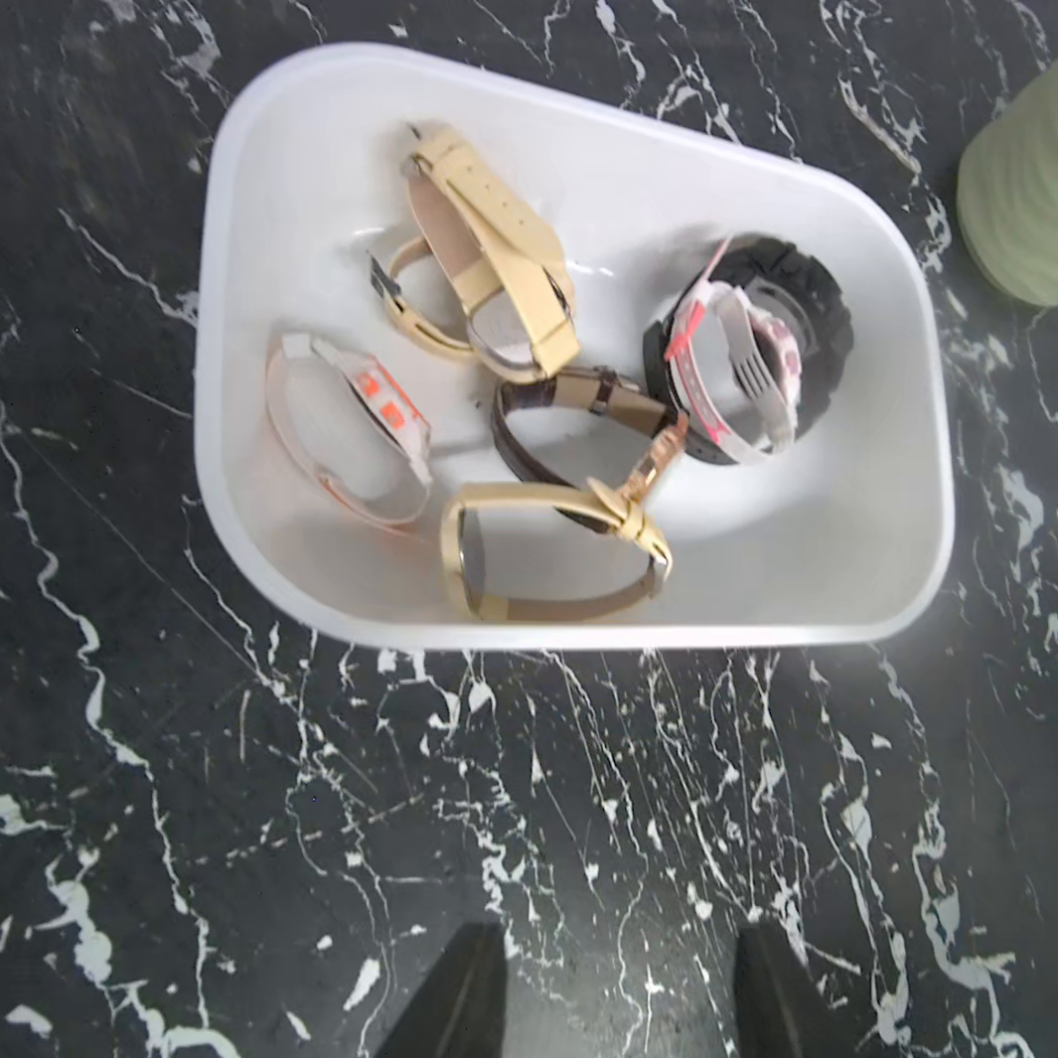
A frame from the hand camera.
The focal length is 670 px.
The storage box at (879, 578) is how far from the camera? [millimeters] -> 252 mm
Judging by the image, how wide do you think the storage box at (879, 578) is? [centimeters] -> 16.0 cm
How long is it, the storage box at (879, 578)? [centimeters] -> 24.2 cm
